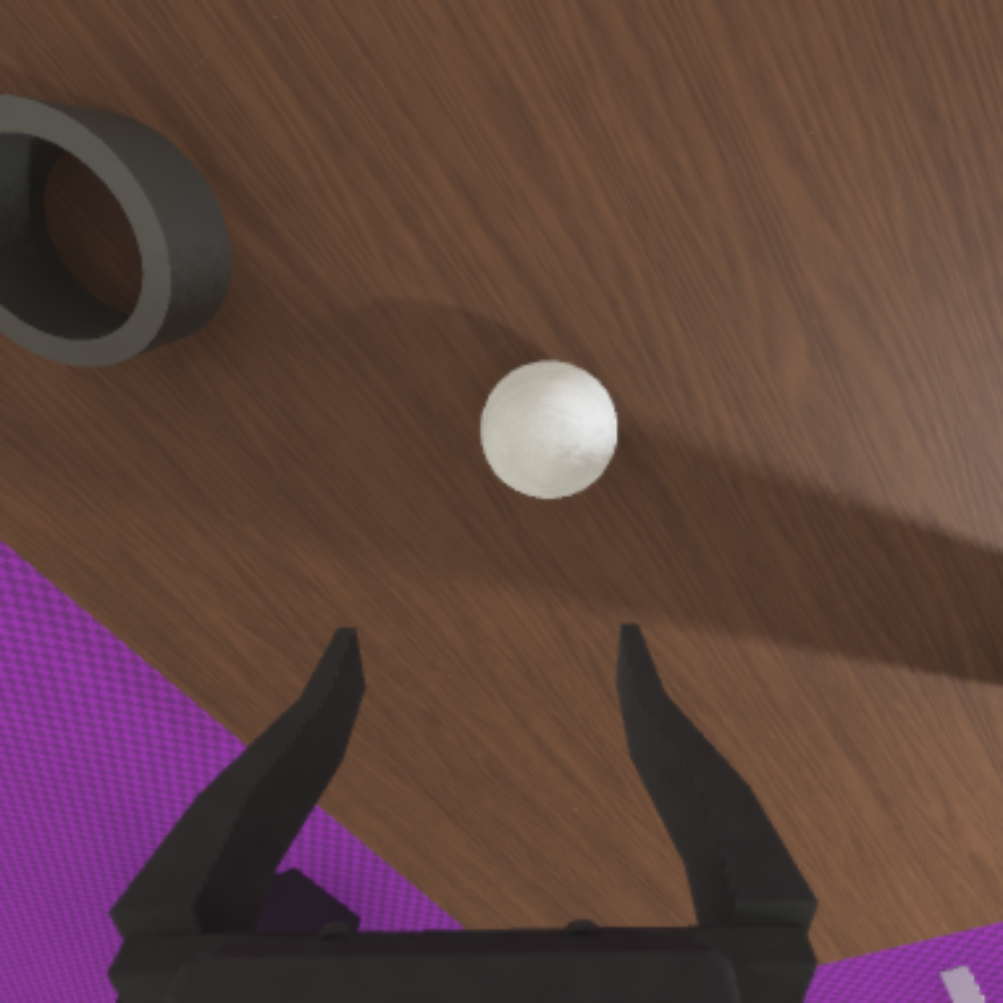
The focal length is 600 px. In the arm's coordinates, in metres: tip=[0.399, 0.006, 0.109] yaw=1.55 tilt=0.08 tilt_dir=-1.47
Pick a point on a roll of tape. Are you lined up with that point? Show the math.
Roll of tape: pixel (19, 253)
Going straight down, the gripper lands at: (523, 472)
Gap right in the image ≈ -0.227 m
Gap up in the image ≈ 0.084 m
Image right, in the arm's axes = (cos(yaw), sin(yaw)) = (cos(1.55), sin(1.55)) = (0.021, 1.000)
Image up, in the arm's axes = (-sin(yaw), cos(yaw)) = (-1.000, 0.021)
Move = gap right × image right + gap up × image up = -0.227 × (0.021, 1.000) + 0.084 × (-1.000, 0.021) = (-0.089, -0.225) m
New position = tip + move = (0.399, 0.006) + (-0.089, -0.225) = (0.310, -0.219) m
Distance to move = √((-0.089)² + (-0.225)²) = 0.242 m
Lined up (within 0.02 m)? 0.242 ≥ 0.02, so no
